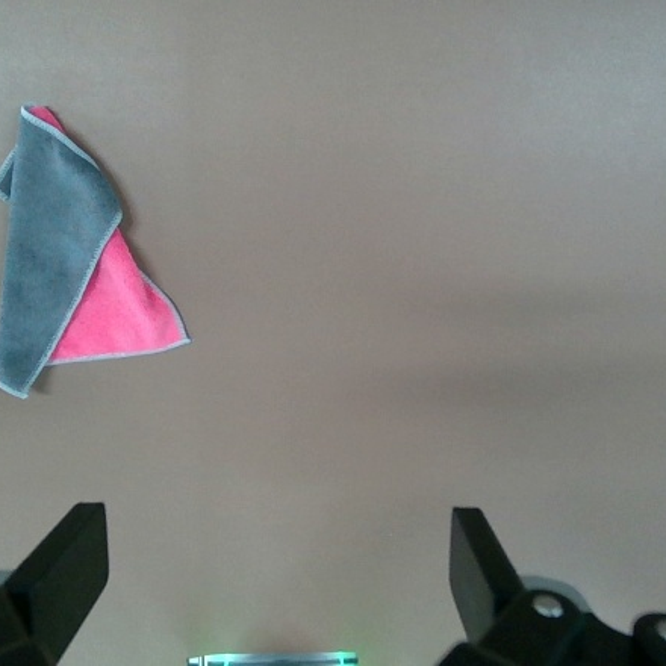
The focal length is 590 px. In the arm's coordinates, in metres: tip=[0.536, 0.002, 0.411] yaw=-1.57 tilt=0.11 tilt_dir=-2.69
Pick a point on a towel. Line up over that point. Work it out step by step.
Towel: at (79, 301)
Spot straight below the gripper: (286, 276)
Gap right in the picture: about -0.195 m
Gap up in the picture: about -0.019 m
Picture right, in the arm's axes = (cos(yaw), sin(yaw)) = (cos(-1.57), sin(-1.57)) = (0.001, -1.000)
Picture up, in the arm's axes = (-sin(yaw), cos(yaw)) = (1.000, 0.001)
Move = gap right * picture right + gap up * picture up = -0.195 * (0.001, -1.000) + (-0.019) * (1.000, 0.001) = (-0.019, 0.195) m
Goal = tip + move = (0.536, 0.002) + (-0.019, 0.195) = (0.517, 0.197) m
Distance to move = sqrt((-0.019)^2 + 0.195^2) = 0.196 m
Already lined up (within 0.02 m)? 0.196 >= 0.02, so no
